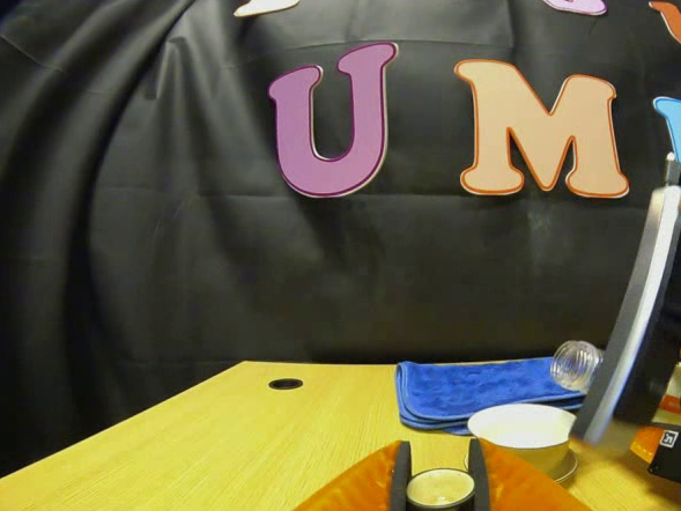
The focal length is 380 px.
- Say how far pixel x=192, y=310 is from pixel x=223, y=150.
(A) 15.0cm
(B) 55.0cm
(C) 23.1cm
(D) 35.7cm
- (D)
- What is the distance between pixel x=230, y=157 and pixel x=150, y=176, measured point to point?
(A) 26.4cm
(B) 17.3cm
(C) 40.1cm
- (B)
- What depth does the camera see pixel x=192, y=310 at?
(A) 119.2cm
(B) 206.5cm
(C) 68.8cm
- (C)
- Estimate the distance from the camera to pixel x=150, y=176.
(A) 29.6cm
(B) 66.9cm
(C) 44.5cm
- (B)
- Measure how far pixel x=637, y=71 and pixel x=367, y=392 are from each other.
(A) 95.5cm
(B) 56.0cm
- (A)
- Depth reading at pixel x=367, y=392?
(A) 84.1cm
(B) 17.4cm
(C) 29.4cm
(D) 49.7cm
- (D)
- how far away is pixel x=223, y=150 from the camera in this shot
(A) 42.3cm
(B) 70.5cm
- (B)
